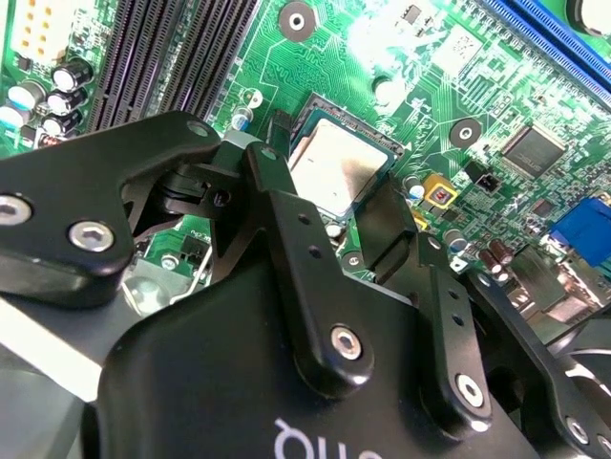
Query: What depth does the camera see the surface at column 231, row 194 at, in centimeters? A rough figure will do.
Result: 11
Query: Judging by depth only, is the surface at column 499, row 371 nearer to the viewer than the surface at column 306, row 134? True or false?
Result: True.
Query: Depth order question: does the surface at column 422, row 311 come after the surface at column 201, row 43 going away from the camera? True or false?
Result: False.
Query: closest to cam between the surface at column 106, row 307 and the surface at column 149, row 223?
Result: surface at column 106, row 307
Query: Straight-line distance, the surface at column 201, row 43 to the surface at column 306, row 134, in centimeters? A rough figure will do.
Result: 5
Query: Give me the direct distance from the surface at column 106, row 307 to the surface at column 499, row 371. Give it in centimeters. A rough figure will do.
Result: 10
